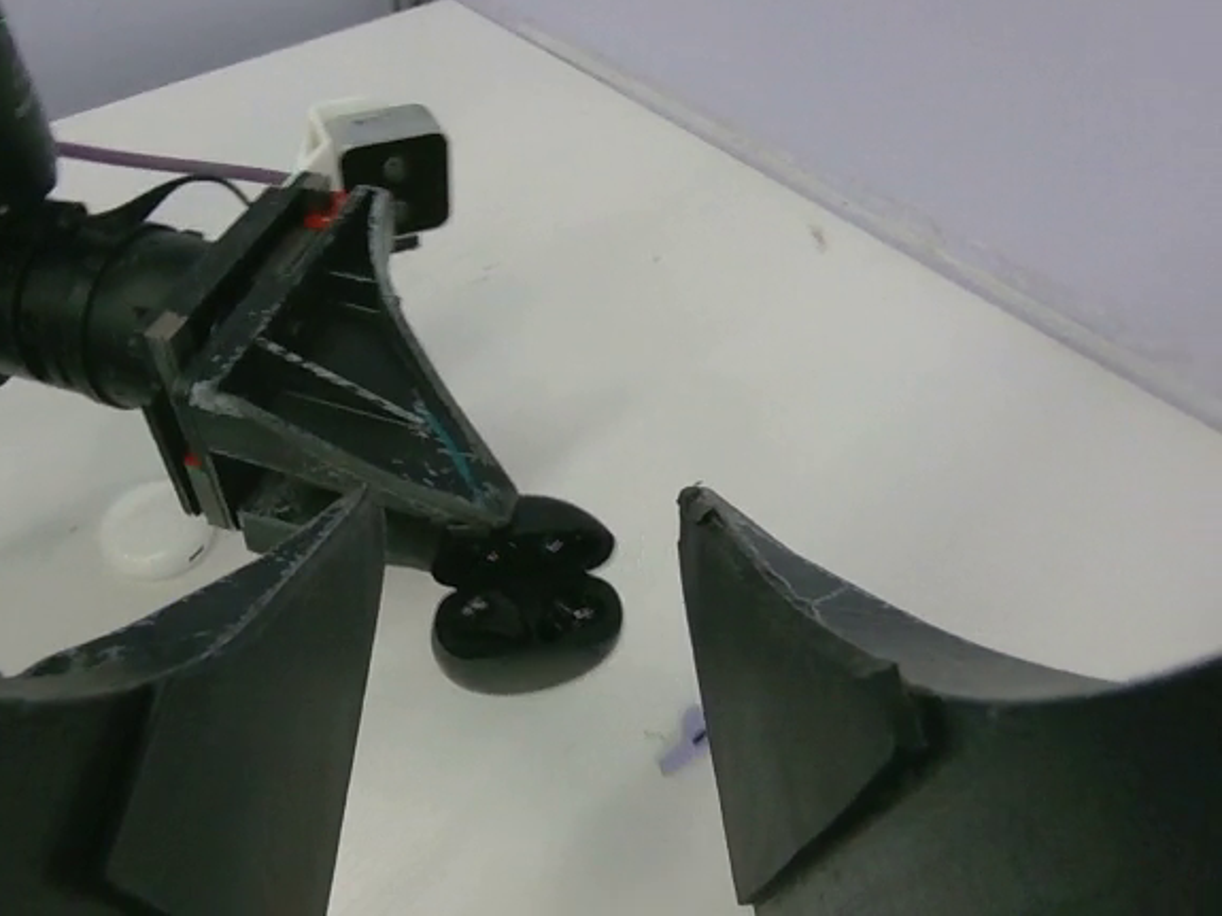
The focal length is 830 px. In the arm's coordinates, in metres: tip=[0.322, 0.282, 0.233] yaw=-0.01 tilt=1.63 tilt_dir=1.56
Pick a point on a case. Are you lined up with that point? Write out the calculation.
Case: pixel (525, 585)
Spot straight below the gripper: (509, 668)
Offset right in the image: about 0.004 m
Offset up in the image: about 0.019 m
Image right, in the arm's axes = (cos(yaw), sin(yaw)) = (cos(-0.01), sin(-0.01)) = (1.000, -0.010)
Image up, in the arm's axes = (-sin(yaw), cos(yaw)) = (0.010, 1.000)
Move = offset right * image right + offset up * image up = 0.004 * (1.000, -0.010) + 0.019 * (0.010, 1.000) = (0.004, 0.019) m
Goal = tip + move = (0.322, 0.282) + (0.004, 0.019) = (0.326, 0.301) m
Length of the move = sqrt(0.004^2 + 0.019^2) = 0.019 m
Lined up (within 0.02 m)? 0.019 < 0.02, so yes
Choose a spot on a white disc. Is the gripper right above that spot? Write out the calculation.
White disc: pixel (149, 536)
Spot straight below the gripper: (509, 668)
Offset right in the image: about -0.154 m
Offset up in the image: about 0.118 m
Image right, in the arm's axes = (cos(yaw), sin(yaw)) = (cos(-0.01), sin(-0.01)) = (1.000, -0.010)
Image up, in the arm's axes = (-sin(yaw), cos(yaw)) = (0.010, 1.000)
Move = offset right * image right + offset up * image up = -0.154 * (1.000, -0.010) + 0.118 * (0.010, 1.000) = (-0.153, 0.120) m
Goal = tip + move = (0.322, 0.282) + (-0.153, 0.120) = (0.169, 0.402) m
Length of the move = sqrt((-0.153)^2 + 0.120^2) = 0.194 m
Lined up (within 0.02 m)? 0.194 >= 0.02, so no
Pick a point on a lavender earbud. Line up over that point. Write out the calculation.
Lavender earbud: pixel (681, 744)
Spot straight below the gripper: (509, 668)
Offset right in the image: about 0.080 m
Offset up in the image: about 0.040 m (as if seen from straight overhead; perspective puts the point's pixel below the landing spot)
Image right, in the arm's axes = (cos(yaw), sin(yaw)) = (cos(-0.01), sin(-0.01)) = (1.000, -0.010)
Image up, in the arm's axes = (-sin(yaw), cos(yaw)) = (0.010, 1.000)
Move = offset right * image right + offset up * image up = 0.080 * (1.000, -0.010) + 0.040 * (0.010, 1.000) = (0.080, 0.039) m
Goal = tip + move = (0.322, 0.282) + (0.080, 0.039) = (0.402, 0.321) m
Length of the move = sqrt(0.080^2 + 0.039^2) = 0.089 m
Lined up before moving (within 0.02 m)? 0.089 >= 0.02, so no
